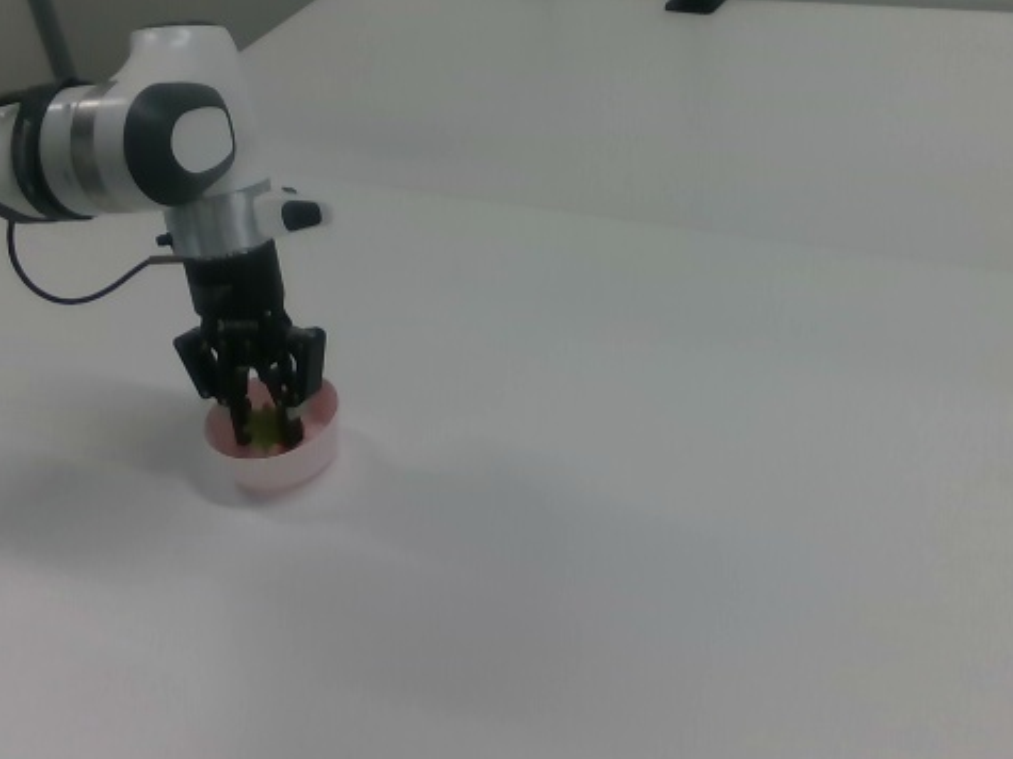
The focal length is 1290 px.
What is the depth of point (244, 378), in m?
1.108
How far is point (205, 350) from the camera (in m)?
1.102
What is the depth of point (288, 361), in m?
1.087
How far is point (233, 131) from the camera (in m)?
1.002
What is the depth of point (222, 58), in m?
0.995
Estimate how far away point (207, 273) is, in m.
1.029
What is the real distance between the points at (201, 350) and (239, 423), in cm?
7.0
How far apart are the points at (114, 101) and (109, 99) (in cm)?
0.6
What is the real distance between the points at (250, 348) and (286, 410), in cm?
6.3
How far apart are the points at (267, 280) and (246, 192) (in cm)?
7.6
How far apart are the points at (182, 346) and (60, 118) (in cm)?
25.0
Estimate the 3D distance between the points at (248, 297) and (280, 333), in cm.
4.1
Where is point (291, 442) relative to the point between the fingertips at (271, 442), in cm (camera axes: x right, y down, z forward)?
2.0, -0.3, -2.2
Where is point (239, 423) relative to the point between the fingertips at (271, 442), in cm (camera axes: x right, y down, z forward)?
-2.7, -1.7, -0.4
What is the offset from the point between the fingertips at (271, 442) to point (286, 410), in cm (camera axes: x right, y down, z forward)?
1.8, -3.0, -2.8
